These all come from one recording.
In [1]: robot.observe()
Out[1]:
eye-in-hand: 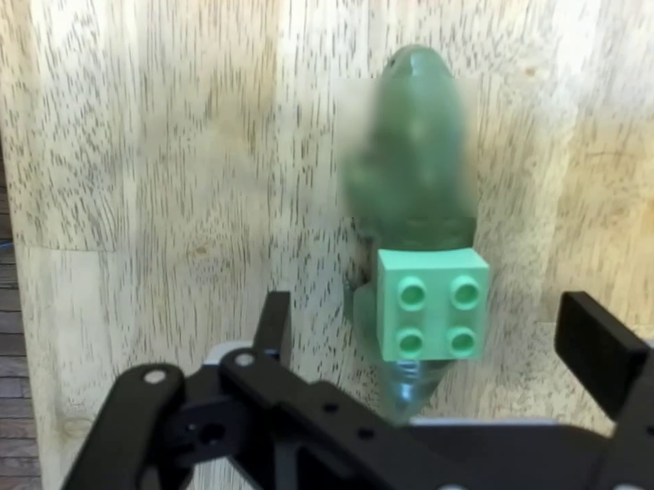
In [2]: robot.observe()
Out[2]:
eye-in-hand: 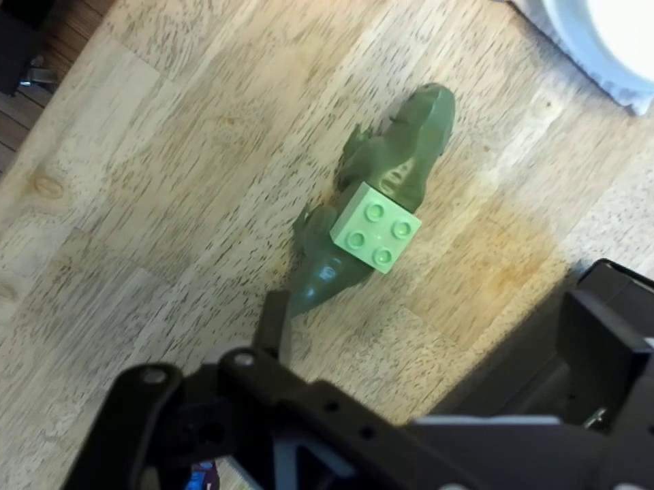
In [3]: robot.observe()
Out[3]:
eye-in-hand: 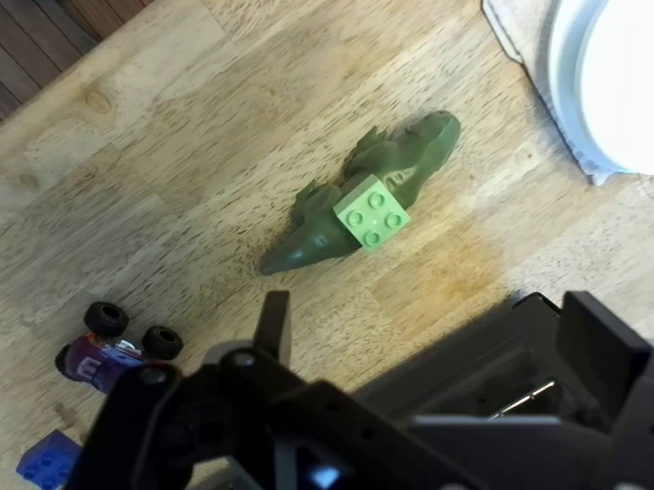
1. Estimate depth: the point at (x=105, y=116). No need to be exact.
31 cm.
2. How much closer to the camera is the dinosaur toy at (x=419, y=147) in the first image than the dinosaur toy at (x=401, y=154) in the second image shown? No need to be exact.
9 cm.
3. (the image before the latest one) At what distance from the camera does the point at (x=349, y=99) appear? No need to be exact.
29 cm.
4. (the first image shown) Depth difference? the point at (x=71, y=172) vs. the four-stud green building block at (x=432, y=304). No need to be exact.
5 cm.
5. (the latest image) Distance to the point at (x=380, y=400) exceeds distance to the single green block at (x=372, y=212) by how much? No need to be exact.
12 cm.
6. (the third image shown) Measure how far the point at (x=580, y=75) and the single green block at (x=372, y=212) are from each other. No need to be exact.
15 cm.
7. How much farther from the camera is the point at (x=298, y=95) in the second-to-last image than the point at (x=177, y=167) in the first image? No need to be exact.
8 cm.
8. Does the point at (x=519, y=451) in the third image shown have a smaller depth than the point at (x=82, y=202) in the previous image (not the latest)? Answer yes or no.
Yes.
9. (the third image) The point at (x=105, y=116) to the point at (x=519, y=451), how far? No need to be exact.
31 cm.
